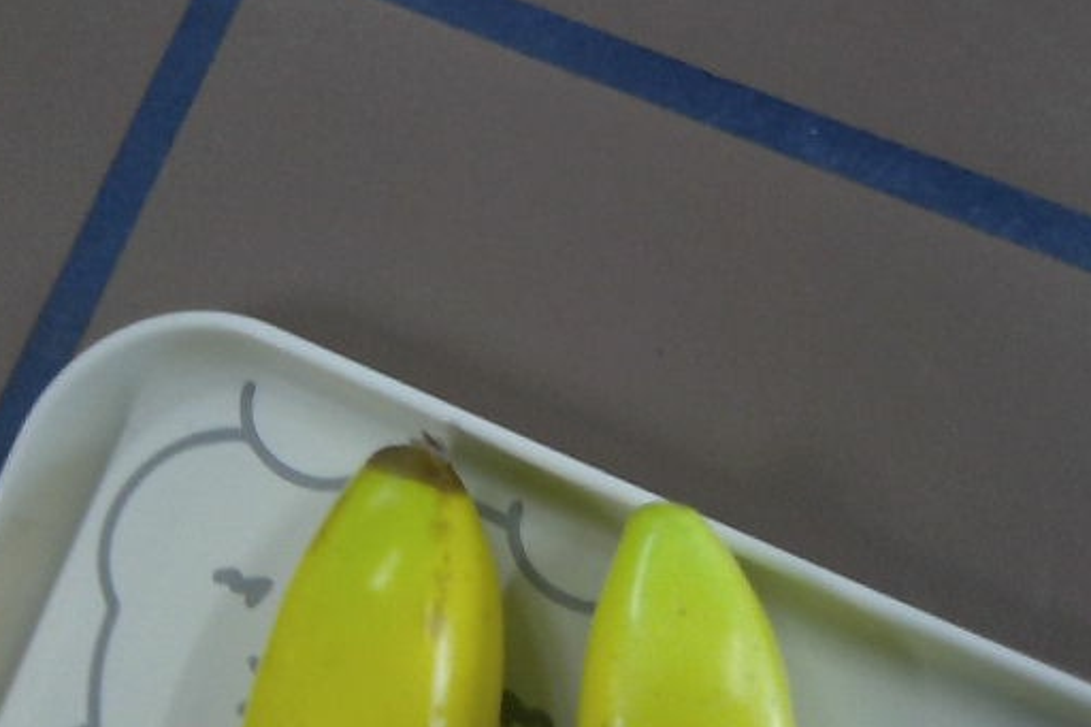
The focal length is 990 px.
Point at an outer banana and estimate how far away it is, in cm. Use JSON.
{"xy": [373, 706], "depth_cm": 14.3}
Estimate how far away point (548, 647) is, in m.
0.17
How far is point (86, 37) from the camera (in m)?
0.20
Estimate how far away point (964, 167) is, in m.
0.18
